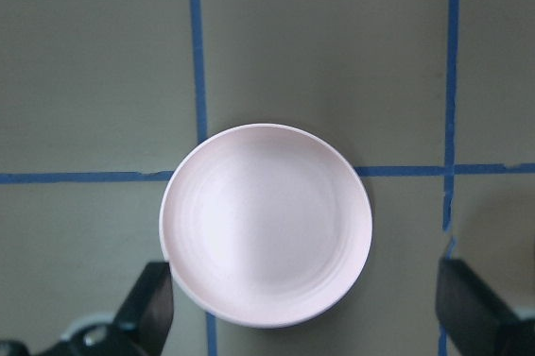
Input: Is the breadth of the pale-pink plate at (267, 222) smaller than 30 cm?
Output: yes
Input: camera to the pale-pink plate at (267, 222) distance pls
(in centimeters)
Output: 43.4
